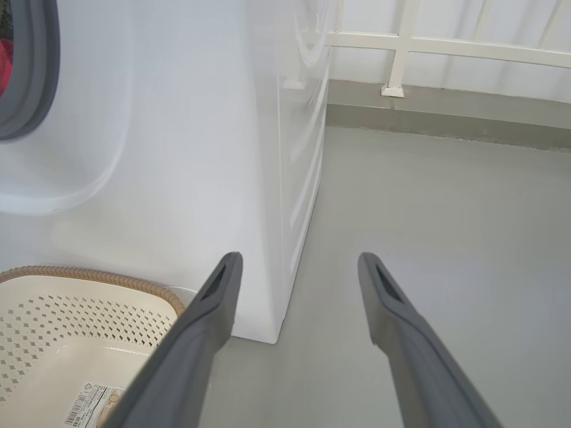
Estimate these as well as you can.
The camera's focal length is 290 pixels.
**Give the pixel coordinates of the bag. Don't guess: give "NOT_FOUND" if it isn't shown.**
NOT_FOUND

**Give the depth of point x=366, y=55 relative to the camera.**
Its depth is about 1044 mm.

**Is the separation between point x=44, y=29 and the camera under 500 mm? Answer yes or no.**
Yes

